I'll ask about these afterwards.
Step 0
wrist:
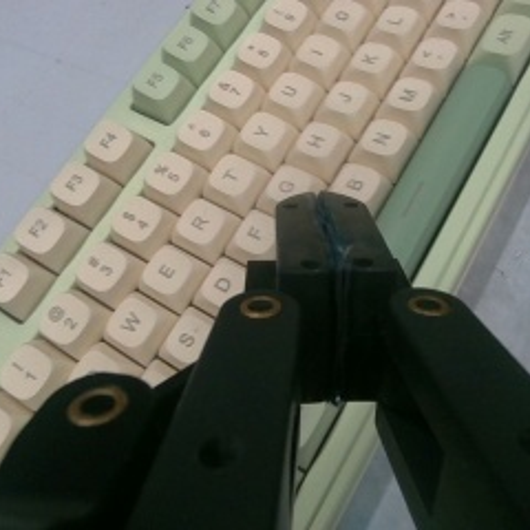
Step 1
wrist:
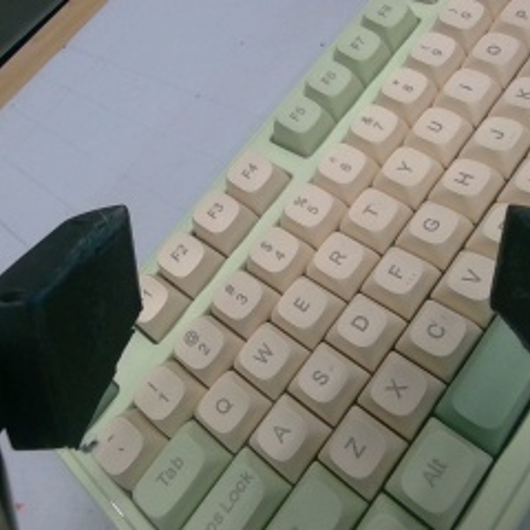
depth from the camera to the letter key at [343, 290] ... 14.8 cm
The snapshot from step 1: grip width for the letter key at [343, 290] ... 1.6 cm
